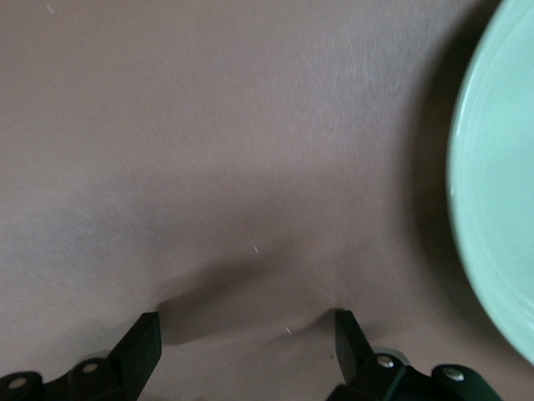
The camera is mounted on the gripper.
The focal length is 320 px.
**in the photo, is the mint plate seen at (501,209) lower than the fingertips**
no

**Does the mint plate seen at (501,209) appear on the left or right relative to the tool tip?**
right

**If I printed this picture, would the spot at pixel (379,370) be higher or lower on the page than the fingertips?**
lower

